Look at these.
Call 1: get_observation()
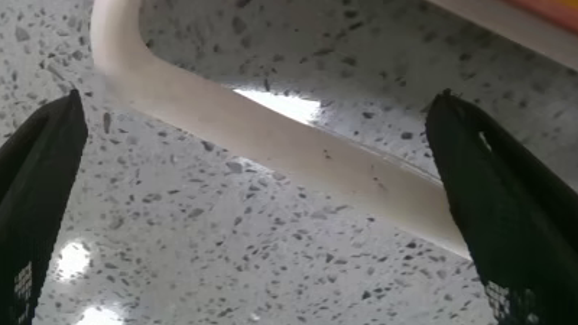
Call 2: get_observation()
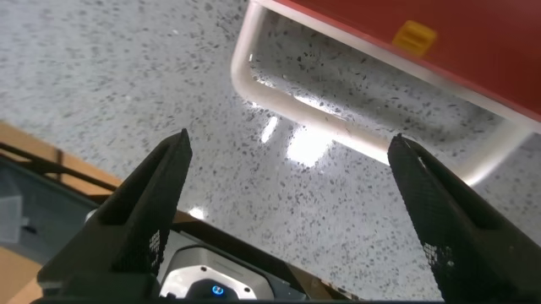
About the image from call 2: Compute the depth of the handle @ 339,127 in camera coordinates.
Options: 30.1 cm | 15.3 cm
15.3 cm
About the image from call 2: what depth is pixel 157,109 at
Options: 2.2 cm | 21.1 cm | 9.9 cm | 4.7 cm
21.1 cm
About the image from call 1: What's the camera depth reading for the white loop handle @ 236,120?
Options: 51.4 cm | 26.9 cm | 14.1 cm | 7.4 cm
14.1 cm
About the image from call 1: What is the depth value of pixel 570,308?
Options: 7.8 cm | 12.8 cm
7.8 cm
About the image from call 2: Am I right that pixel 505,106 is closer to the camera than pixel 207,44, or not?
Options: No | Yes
Yes
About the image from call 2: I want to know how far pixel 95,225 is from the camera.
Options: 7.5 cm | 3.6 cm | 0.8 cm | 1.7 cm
7.5 cm
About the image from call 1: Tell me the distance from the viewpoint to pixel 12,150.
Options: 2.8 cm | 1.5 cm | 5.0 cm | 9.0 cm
9.0 cm
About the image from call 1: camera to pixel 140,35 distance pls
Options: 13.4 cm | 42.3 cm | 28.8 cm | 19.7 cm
13.4 cm
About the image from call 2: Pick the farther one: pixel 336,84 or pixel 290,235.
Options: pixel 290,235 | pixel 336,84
pixel 290,235
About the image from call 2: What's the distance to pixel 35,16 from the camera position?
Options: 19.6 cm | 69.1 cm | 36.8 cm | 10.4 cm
19.6 cm
